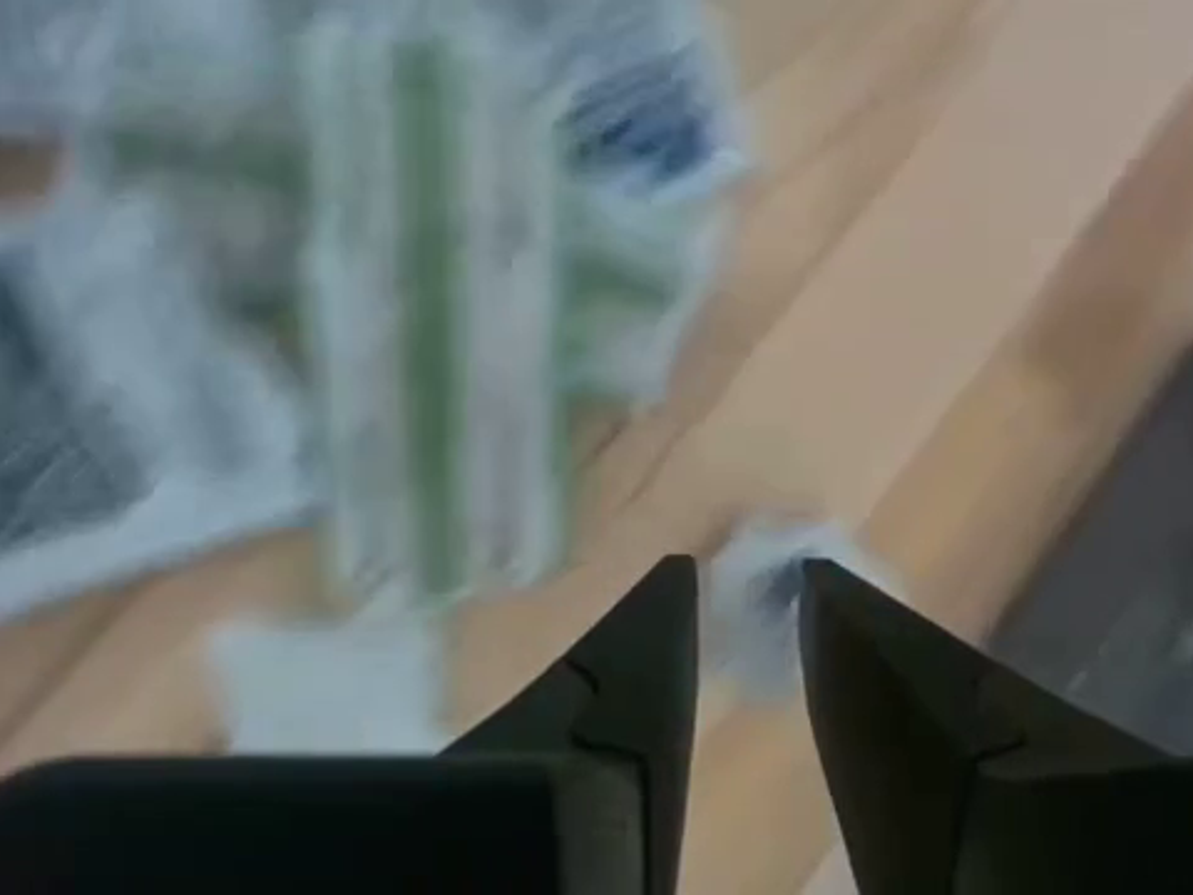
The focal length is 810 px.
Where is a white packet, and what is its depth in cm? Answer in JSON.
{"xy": [88, 426], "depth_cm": 10.1}
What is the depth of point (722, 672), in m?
0.153
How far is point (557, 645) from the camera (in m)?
0.139
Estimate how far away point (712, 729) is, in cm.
15.5
